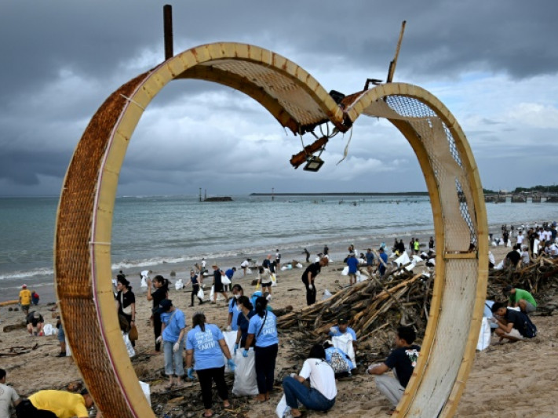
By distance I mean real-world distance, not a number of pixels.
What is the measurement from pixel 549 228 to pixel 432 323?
36312mm

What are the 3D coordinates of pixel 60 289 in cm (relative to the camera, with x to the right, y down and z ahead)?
(-140, 52, 298)

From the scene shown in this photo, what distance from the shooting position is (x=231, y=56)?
125 inches

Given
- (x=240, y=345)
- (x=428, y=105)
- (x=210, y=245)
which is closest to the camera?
(x=428, y=105)

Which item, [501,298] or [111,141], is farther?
[501,298]

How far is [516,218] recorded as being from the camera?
238 feet

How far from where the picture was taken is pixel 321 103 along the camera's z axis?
12.6 ft

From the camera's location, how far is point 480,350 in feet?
29.2

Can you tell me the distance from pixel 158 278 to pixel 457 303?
592 cm

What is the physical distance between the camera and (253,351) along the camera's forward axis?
282 inches

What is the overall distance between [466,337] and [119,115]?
15.2 feet

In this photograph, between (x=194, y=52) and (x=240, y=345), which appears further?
(x=240, y=345)

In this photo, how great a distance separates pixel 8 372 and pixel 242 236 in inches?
1707

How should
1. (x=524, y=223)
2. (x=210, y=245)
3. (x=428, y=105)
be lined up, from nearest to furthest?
(x=428, y=105) < (x=210, y=245) < (x=524, y=223)

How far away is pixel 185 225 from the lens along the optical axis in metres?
70.9

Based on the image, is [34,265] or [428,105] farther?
[34,265]

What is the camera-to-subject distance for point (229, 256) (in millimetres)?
36913

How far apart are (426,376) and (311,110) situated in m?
3.42

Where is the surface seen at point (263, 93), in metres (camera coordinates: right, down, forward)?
(-0.14, -1.05, 4.32)

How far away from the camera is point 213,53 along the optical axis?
3.10m

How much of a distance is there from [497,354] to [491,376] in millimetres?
1327

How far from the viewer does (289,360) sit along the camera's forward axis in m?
8.83

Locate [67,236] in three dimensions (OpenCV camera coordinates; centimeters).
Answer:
(-133, 17, 294)
